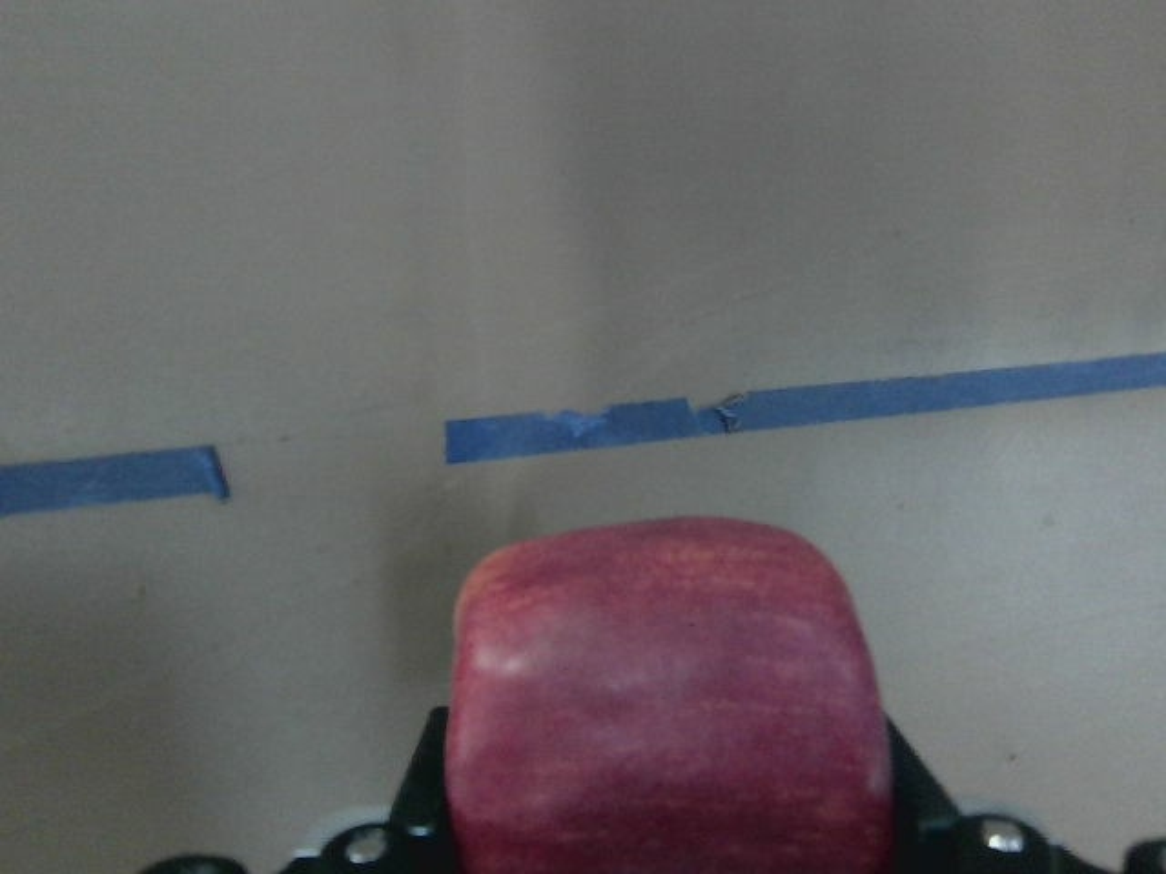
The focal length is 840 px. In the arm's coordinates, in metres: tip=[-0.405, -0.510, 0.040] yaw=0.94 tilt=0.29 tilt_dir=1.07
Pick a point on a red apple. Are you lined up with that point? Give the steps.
Red apple: at (665, 711)
Where the gripper would land: (653, 743)
Gap right in the picture ≈ -0.006 m
Gap up in the picture ≈ 0.017 m
Picture right, in the arm's axes = (cos(yaw), sin(yaw)) = (cos(0.94), sin(0.94)) = (0.590, 0.808)
Picture up, in the arm's axes = (-sin(yaw), cos(yaw)) = (-0.808, 0.590)
Move = gap right · picture right + gap up · picture up = -0.006 · (0.590, 0.808) + 0.017 · (-0.808, 0.590) = (-0.017, 0.005) m
Target = tip + move = (-0.405, -0.510) + (-0.017, 0.005) = (-0.422, -0.505) m
Length of the move = √((-0.017)² + 0.005²) = 0.018 m
Lined up (within 0.02 m)? 0.018 < 0.02, so yes
